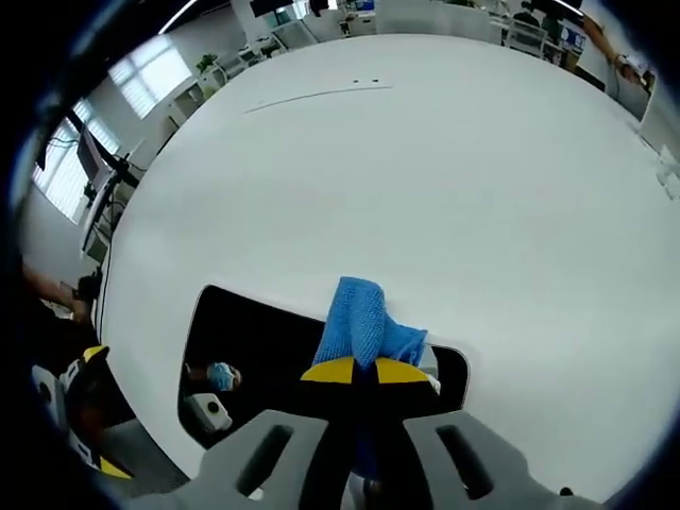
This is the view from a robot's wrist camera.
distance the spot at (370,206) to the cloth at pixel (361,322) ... 9 cm
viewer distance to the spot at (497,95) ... 22 cm
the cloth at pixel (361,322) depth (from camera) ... 11 cm
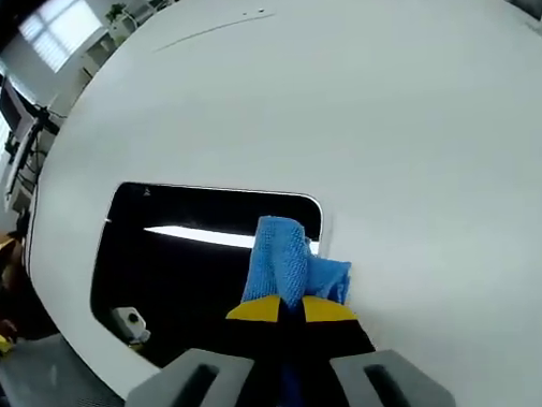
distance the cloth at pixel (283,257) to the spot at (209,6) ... 60 cm
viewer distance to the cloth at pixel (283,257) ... 11 cm
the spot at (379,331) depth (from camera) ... 11 cm
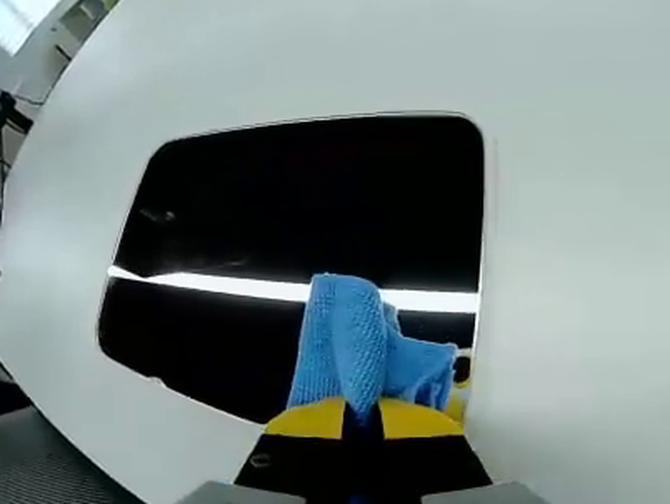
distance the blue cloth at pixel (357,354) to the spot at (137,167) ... 22 cm
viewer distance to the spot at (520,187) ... 13 cm
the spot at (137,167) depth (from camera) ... 23 cm
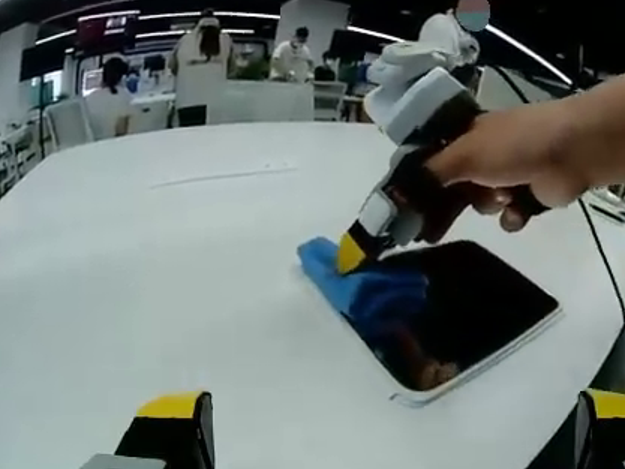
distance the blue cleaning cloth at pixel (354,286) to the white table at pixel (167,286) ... 19 cm
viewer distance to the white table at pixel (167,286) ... 29 cm
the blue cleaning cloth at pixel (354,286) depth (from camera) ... 25 cm
